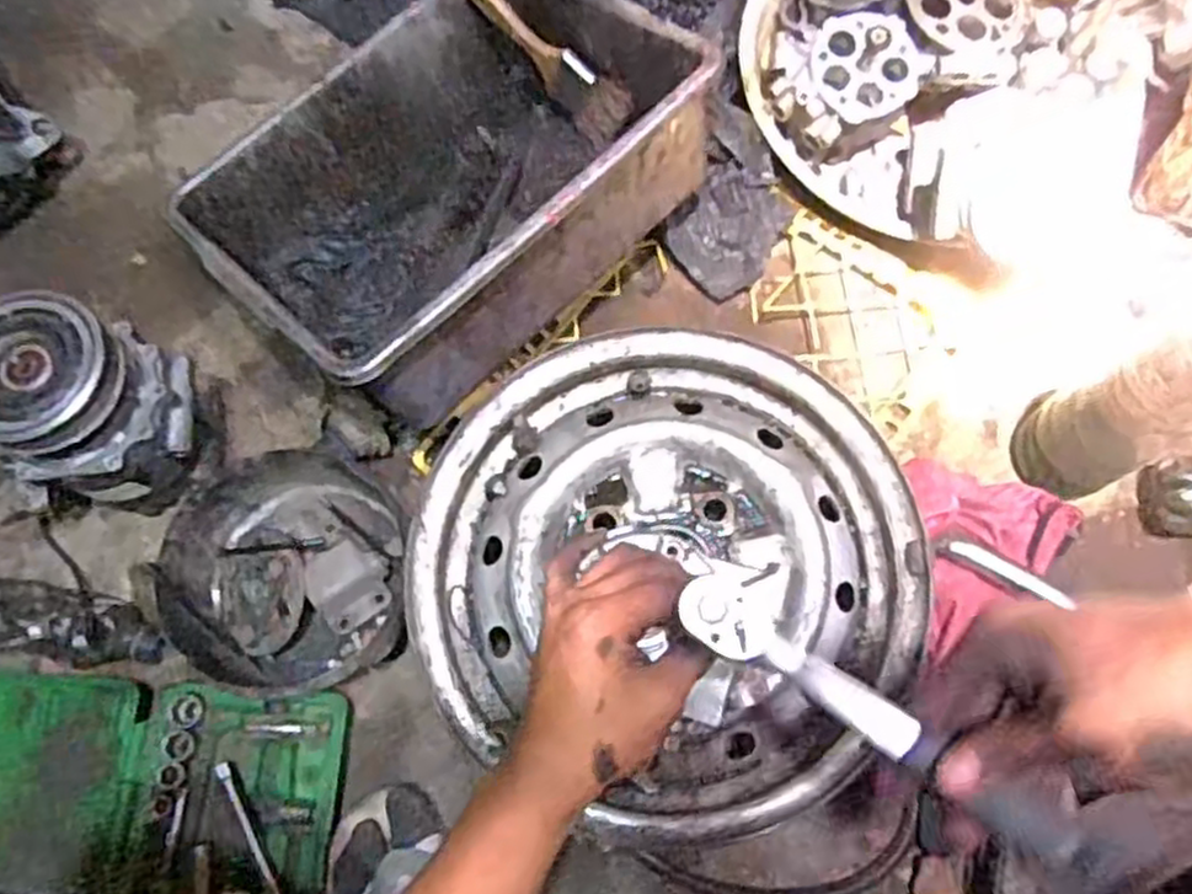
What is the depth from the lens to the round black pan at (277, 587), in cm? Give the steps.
Opposite edges: (151, 573), (402, 573)
Real span parallel to the image plane: about 20.7 cm
Span in the image = 402 - 151 = 251 px
Focal length: about 900 px
Distance from the camera = focal length * real span / span in the image = 900 * 20.7 / 251 = 74.2 cm
